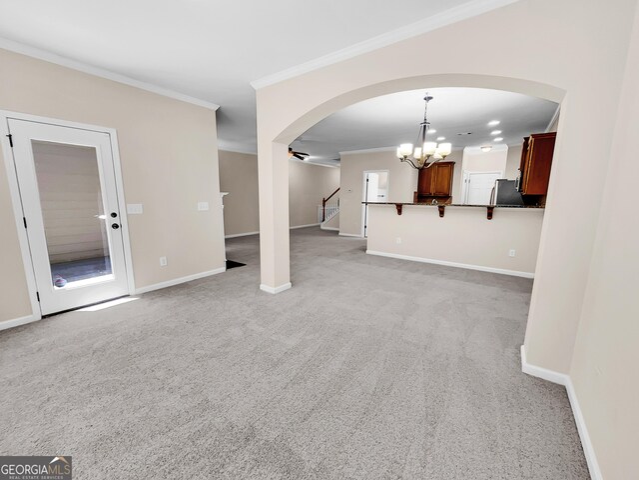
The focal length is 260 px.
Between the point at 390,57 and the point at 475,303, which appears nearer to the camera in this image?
the point at 390,57

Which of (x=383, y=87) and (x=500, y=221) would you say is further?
(x=500, y=221)

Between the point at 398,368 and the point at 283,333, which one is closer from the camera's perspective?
the point at 398,368

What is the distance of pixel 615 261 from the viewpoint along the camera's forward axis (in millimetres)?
1327

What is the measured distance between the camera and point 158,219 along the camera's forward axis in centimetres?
354

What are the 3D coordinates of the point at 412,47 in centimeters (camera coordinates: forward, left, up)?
(212, -77, 159)

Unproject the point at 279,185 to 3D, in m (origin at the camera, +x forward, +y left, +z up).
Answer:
(3.34, 0.53, 0.71)

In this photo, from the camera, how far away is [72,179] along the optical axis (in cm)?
287

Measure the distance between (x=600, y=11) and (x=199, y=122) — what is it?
4.18m

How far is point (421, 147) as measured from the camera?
4246 millimetres

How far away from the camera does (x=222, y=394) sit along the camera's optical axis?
1.70 m

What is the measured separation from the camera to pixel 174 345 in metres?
2.24

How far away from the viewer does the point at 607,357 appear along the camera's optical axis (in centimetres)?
126

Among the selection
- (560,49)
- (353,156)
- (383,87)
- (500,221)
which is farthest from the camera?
(353,156)

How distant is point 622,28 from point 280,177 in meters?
2.94

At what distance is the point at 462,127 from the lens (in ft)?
17.1

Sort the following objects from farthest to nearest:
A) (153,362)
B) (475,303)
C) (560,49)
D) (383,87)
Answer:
1. (475,303)
2. (383,87)
3. (153,362)
4. (560,49)

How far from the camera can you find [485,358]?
2.09 metres

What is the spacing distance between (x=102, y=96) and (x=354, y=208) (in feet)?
21.2

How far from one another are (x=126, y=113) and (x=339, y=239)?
18.7ft

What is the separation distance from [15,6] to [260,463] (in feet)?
11.5

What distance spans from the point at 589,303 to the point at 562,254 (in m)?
0.33

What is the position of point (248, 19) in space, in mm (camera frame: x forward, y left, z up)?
(2064, 576, 1776)
